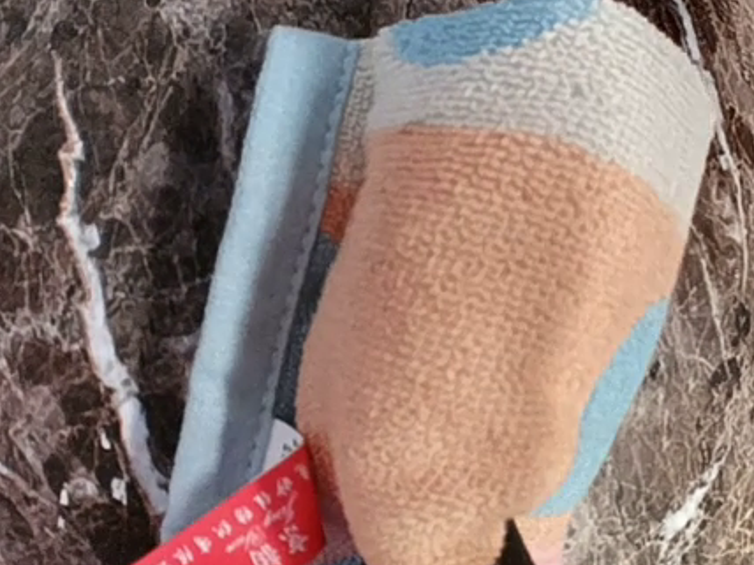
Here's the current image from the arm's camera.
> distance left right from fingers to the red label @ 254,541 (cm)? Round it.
Left: 3cm
